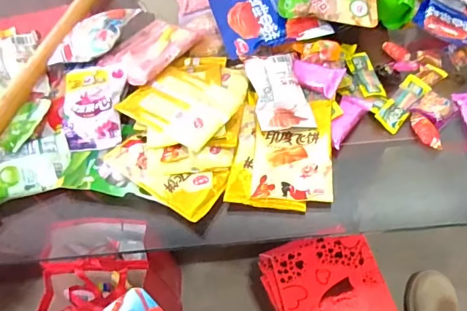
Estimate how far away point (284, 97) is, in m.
0.564
